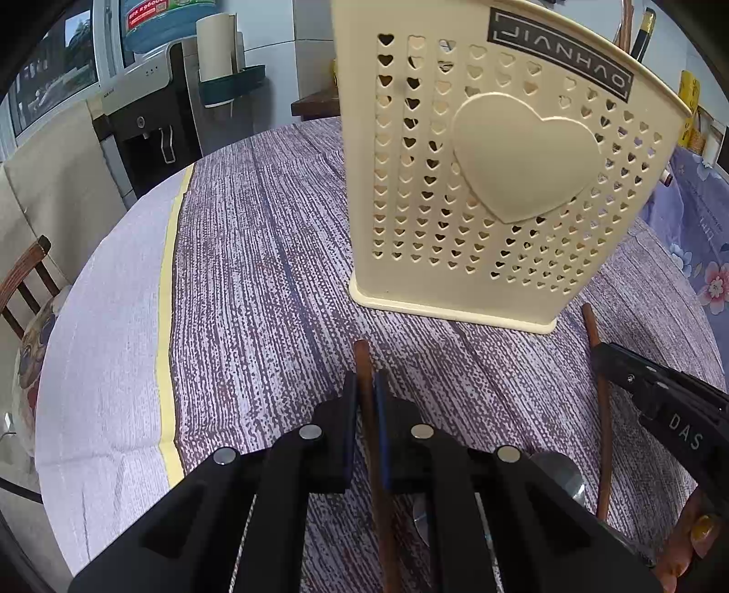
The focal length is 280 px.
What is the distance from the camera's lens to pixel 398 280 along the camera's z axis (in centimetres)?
13.9

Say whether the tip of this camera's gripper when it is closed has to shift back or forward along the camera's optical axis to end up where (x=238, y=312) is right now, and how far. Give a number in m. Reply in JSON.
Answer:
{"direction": "forward", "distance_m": 0.020}

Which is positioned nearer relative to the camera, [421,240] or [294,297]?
[421,240]

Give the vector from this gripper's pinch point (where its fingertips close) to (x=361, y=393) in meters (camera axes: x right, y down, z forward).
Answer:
(-0.001, 0.002, -0.015)

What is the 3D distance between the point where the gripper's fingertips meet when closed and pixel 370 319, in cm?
3.5

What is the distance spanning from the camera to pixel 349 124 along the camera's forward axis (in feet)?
0.257

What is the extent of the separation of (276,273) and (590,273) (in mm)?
181

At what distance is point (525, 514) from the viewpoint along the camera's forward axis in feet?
0.135

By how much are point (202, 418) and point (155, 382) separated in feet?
0.135

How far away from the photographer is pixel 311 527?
0.286ft

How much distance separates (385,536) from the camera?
8.4 cm

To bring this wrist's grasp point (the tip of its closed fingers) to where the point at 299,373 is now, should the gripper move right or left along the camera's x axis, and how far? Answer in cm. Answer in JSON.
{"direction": "left", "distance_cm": 3.2}

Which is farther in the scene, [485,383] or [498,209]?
[485,383]

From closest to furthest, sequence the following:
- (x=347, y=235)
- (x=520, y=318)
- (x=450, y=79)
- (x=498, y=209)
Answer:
(x=450, y=79), (x=498, y=209), (x=520, y=318), (x=347, y=235)

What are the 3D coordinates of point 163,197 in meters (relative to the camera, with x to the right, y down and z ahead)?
(-0.236, -0.128, 0.244)

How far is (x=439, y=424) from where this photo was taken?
4.57 inches

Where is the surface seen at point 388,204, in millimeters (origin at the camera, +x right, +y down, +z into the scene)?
(9, -40, 103)

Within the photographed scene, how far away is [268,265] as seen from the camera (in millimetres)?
173

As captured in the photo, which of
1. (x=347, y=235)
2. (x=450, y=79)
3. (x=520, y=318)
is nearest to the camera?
(x=450, y=79)

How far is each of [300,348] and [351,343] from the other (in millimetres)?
26

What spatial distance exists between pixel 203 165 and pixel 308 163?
16.0 cm

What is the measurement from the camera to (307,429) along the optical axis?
2.99 inches

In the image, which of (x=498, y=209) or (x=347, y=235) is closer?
(x=498, y=209)

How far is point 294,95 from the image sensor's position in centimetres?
57.7

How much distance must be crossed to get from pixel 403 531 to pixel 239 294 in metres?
0.153

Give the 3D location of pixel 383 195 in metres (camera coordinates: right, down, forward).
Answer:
(0.007, -0.042, 0.100)

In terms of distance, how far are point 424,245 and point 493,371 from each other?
0.074 meters
